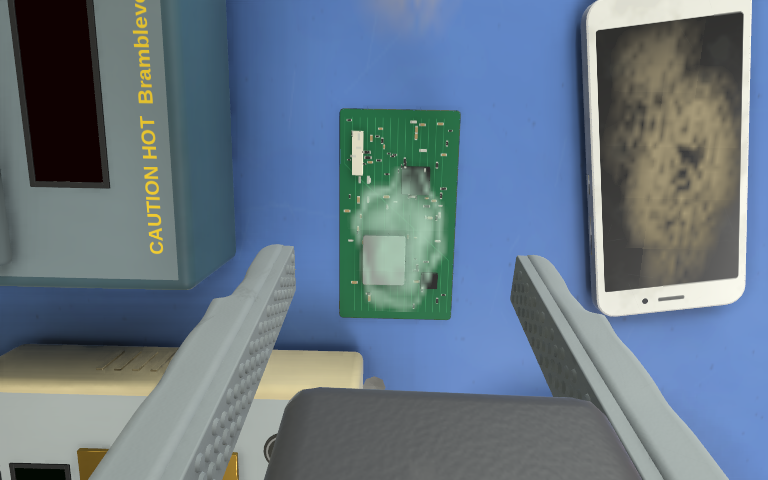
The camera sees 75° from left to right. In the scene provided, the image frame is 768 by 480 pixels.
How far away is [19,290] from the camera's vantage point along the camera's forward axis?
248mm

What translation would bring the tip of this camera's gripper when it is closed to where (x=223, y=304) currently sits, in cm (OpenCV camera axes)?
(-4.7, 0.5, -4.2)

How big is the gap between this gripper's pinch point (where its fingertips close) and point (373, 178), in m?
0.077

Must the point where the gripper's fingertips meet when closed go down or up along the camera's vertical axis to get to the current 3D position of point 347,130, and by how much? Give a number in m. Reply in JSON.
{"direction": "up", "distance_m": 0.061}

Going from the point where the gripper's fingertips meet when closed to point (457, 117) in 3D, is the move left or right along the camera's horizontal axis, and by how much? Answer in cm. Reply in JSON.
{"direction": "right", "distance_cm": 2.7}

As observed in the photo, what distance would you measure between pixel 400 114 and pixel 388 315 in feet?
0.315

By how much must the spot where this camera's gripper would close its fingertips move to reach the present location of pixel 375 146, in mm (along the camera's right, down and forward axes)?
(-11, -54, 62)

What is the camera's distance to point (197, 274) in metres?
0.188

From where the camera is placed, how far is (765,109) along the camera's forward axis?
0.225m

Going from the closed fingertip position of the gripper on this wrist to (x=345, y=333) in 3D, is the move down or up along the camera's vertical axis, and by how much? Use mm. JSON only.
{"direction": "down", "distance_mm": 36}

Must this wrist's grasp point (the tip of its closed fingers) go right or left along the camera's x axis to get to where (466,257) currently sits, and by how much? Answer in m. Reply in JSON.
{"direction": "right", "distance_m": 0.033}

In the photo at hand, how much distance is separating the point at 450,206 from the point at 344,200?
0.163 feet

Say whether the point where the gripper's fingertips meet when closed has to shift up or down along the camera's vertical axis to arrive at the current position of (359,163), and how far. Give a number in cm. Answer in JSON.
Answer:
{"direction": "up", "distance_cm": 4.6}

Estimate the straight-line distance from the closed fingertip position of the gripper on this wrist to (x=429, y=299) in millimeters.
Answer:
80

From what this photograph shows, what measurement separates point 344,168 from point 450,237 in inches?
2.34

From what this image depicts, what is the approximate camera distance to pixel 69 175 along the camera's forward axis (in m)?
0.176

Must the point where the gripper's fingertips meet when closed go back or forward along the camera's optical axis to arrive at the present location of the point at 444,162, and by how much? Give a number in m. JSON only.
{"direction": "forward", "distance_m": 0.063}

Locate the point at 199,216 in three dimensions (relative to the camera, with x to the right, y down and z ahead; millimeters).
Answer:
(-69, -9, 188)

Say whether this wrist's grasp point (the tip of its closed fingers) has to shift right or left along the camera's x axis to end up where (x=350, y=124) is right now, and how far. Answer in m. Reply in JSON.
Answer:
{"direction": "left", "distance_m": 0.022}

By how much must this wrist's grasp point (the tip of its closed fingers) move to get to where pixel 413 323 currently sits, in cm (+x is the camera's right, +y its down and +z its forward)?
(0.8, 3.0, 8.0)
